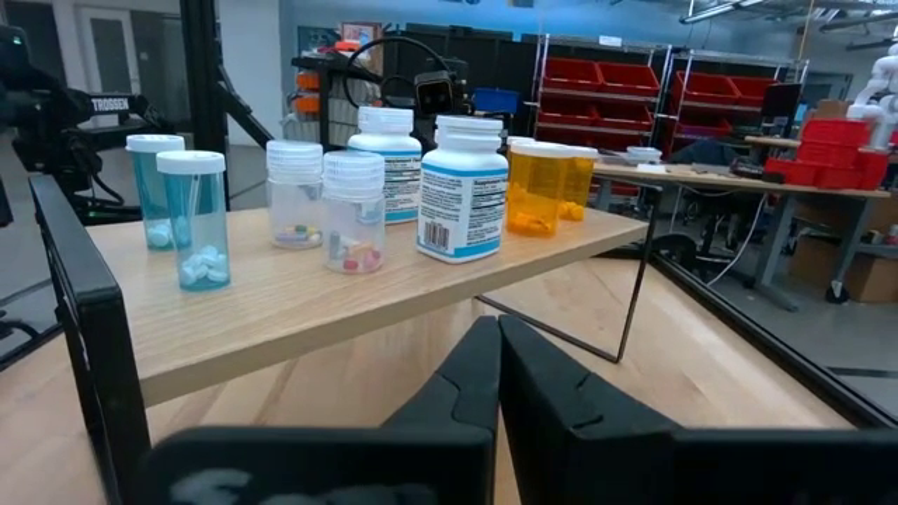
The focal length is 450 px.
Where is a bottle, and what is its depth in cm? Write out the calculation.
Position in the image: (463, 169)
Edges: (458, 263), (469, 118)
Span in pixels = sqrt((469 - 458)**2 + (263 - 118)**2) = 145 px
Actual span ~ 8.1 cm
Distance = focal length * actual span / span in pixels = 450 * 8.1 / 145 = 25.1 cm
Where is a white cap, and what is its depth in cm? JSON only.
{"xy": [176, 162], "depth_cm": 18.7}
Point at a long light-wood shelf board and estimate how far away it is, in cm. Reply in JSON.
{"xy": [291, 307], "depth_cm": 19.5}
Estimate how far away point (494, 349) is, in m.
0.08
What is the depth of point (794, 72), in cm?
432.0
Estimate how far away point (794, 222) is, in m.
3.32
